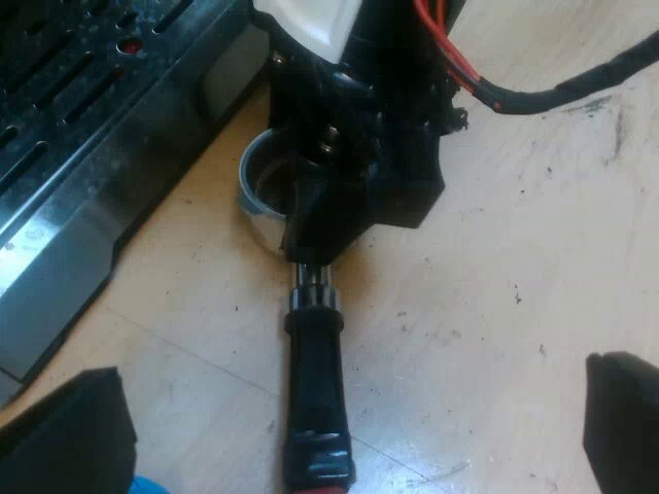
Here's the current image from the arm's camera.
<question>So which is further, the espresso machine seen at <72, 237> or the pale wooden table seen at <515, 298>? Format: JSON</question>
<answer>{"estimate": "pale wooden table"}</answer>
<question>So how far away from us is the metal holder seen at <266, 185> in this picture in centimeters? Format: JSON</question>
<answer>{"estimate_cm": 29.5}</answer>
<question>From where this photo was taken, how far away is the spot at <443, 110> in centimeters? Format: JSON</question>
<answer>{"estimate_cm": 20.5}</answer>
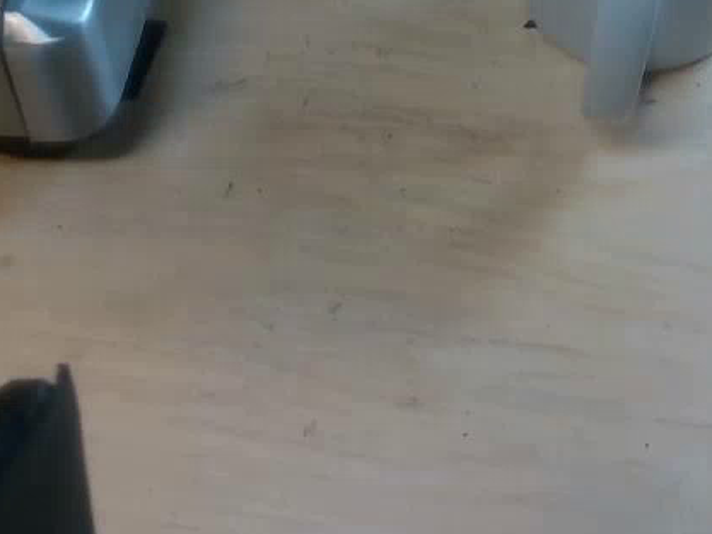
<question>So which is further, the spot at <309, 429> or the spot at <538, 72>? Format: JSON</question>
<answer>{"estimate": "spot at <538, 72>"}</answer>
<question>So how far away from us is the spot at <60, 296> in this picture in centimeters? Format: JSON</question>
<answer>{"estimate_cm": 32.8}</answer>
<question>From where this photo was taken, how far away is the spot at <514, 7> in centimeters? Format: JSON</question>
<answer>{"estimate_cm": 36.5}</answer>
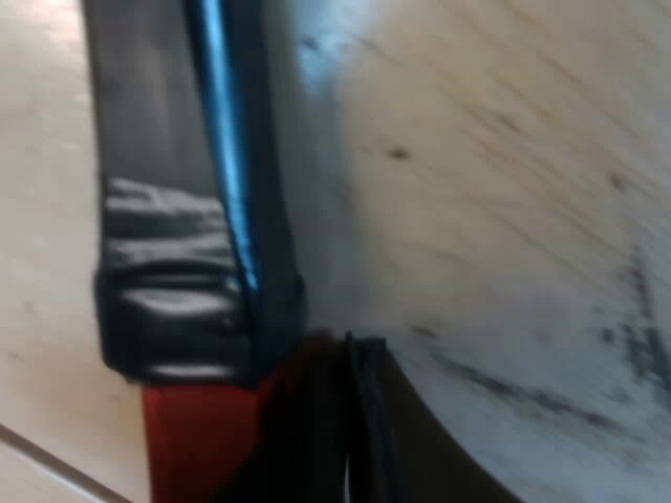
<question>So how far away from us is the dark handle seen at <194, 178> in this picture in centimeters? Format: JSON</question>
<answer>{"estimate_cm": 8.7}</answer>
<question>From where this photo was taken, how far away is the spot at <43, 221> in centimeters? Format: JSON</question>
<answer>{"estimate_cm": 11.5}</answer>
